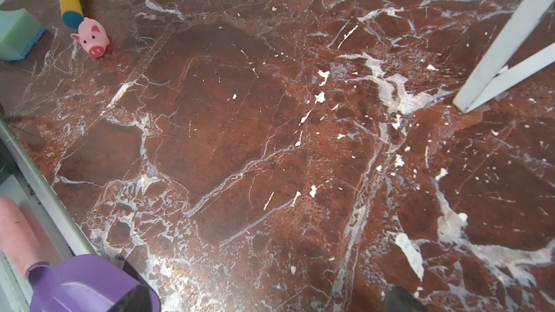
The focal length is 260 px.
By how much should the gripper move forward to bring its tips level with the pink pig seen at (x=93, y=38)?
27.8 cm

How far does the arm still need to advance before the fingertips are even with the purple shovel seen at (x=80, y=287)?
6.4 cm

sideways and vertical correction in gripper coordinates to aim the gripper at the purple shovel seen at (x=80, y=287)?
Left 13.2 cm; down 7.9 cm

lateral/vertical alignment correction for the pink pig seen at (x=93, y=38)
Left 20.5 cm; up 6.2 cm

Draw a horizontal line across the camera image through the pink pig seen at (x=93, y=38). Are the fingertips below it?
Yes

